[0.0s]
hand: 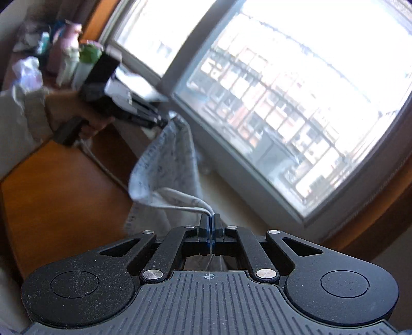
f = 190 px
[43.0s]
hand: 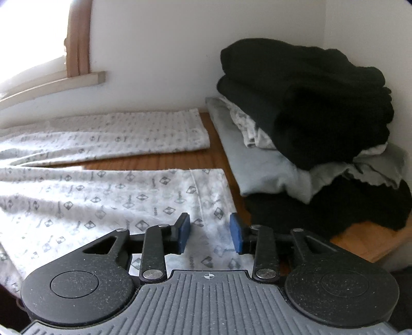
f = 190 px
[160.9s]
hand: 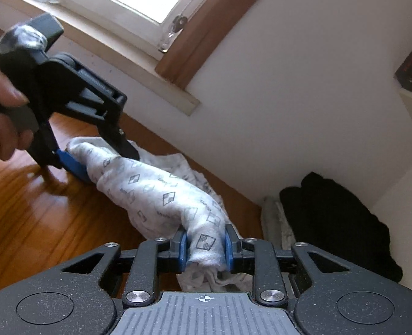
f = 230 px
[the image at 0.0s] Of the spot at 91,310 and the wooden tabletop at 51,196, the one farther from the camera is the wooden tabletop at 51,196.
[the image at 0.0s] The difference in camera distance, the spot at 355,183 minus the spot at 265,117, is -4.6 in.
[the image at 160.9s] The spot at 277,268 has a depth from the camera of 2.8 in.
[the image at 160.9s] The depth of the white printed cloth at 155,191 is 6.6 in.
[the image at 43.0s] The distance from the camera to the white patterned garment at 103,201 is 6.9 in.
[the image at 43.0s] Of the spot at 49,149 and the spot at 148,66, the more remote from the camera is the spot at 148,66.
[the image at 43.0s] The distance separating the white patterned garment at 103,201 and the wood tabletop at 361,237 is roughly 11.4 in.
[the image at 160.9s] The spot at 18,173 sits 7.9 in from the camera.
